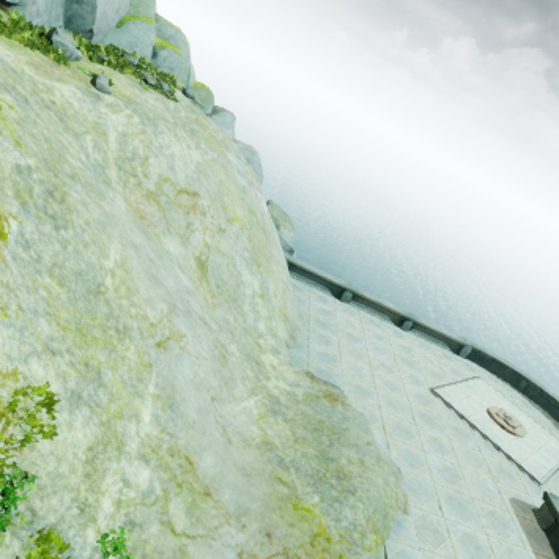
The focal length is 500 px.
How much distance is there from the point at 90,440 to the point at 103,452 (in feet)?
1.08

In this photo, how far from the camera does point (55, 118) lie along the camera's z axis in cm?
1350

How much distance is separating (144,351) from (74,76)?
976 cm

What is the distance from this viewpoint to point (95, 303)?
10.5 m

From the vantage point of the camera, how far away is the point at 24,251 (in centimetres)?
924

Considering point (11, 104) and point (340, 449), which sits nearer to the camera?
point (11, 104)

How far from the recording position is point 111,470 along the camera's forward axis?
9.00 meters

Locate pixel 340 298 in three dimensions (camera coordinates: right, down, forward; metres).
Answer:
(3.29, 1.07, 26.16)

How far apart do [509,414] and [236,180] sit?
15730mm

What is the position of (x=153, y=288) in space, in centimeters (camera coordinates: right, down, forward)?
(-295, 28, 1234)

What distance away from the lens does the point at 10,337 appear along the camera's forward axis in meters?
8.32

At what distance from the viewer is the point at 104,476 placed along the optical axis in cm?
886

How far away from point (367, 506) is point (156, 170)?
1149 cm

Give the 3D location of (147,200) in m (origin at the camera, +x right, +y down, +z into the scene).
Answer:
(-3.79, -2.22, 15.40)

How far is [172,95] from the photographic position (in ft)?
70.3

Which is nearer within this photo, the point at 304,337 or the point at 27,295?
the point at 27,295

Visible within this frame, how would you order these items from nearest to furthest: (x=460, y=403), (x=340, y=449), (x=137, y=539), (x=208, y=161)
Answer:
1. (x=137, y=539)
2. (x=340, y=449)
3. (x=208, y=161)
4. (x=460, y=403)

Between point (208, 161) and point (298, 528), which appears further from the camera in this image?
point (208, 161)

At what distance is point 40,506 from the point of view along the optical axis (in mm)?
7898

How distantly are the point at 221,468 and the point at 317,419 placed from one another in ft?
15.1

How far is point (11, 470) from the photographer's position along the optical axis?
781 cm

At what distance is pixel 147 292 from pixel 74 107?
20.7ft

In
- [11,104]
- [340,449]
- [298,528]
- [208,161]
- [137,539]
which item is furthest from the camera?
[208,161]
